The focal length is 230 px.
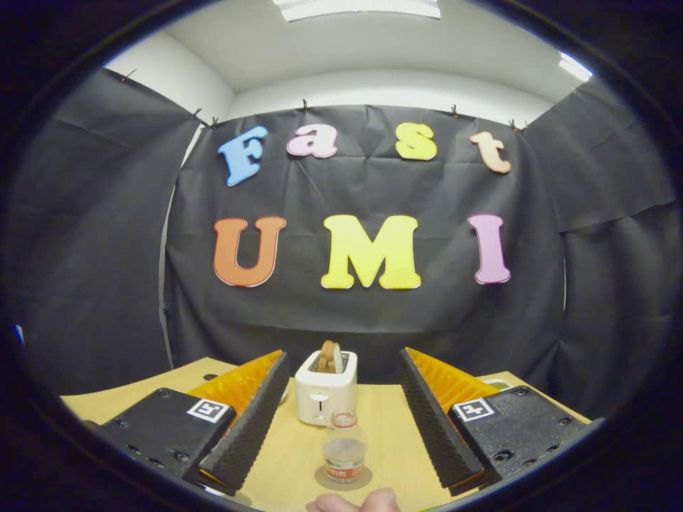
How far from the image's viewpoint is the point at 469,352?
0.659m

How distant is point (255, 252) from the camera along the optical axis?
2.769ft

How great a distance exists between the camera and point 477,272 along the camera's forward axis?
714 millimetres

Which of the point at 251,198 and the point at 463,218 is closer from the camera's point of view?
the point at 463,218

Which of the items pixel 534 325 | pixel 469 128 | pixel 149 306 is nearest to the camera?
pixel 534 325

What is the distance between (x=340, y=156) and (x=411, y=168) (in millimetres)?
302

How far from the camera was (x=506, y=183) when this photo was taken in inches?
31.20

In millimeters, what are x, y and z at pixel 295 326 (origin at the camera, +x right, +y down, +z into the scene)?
(-156, 274, 747)

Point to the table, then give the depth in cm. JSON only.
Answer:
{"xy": [389, 434], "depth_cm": 33.7}

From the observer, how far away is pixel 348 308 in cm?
74.3

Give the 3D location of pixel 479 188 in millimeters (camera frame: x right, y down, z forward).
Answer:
(566, -325, 808)

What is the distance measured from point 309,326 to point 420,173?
783mm

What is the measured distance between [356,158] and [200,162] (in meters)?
0.834

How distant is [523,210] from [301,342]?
3.539 ft

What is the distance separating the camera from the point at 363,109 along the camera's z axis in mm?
992

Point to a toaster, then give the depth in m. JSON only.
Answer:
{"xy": [326, 389], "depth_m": 0.361}

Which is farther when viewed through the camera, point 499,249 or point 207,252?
point 207,252

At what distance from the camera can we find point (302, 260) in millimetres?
809

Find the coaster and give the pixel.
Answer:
(343,481)

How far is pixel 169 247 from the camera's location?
2.884 feet
